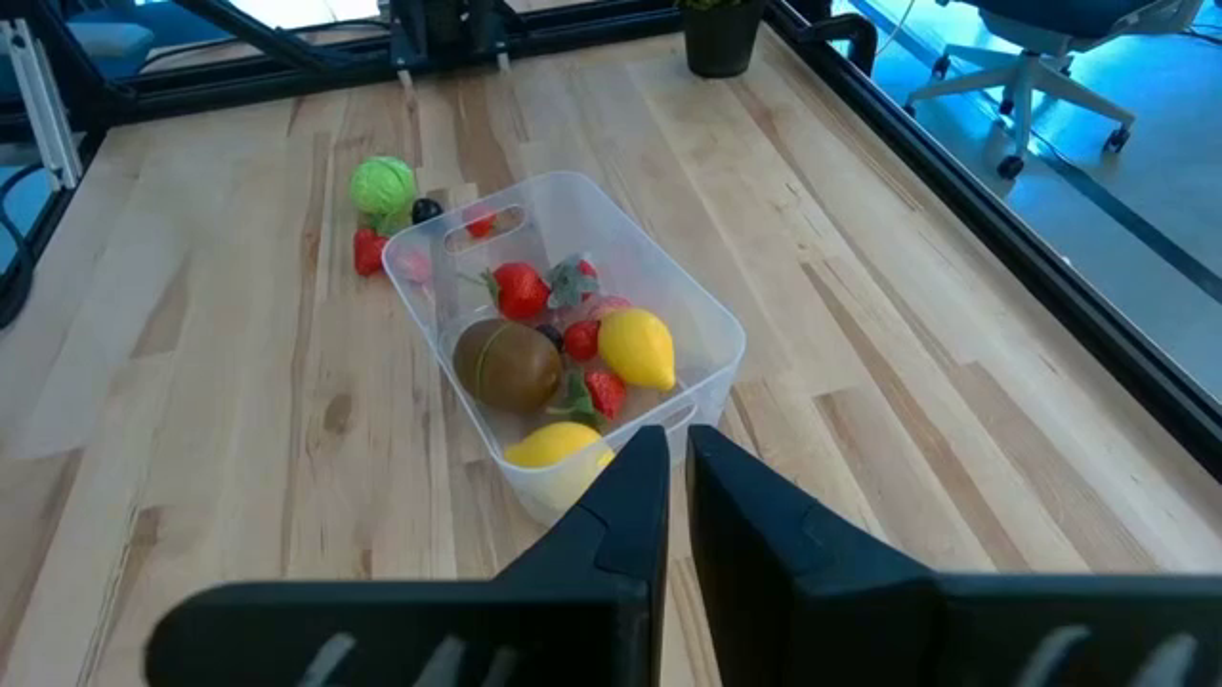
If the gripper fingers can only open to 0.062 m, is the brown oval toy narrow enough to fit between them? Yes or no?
yes

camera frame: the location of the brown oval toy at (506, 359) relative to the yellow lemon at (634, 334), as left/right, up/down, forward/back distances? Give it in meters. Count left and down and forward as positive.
+0.072, +0.014, +0.024

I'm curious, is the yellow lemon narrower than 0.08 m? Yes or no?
yes

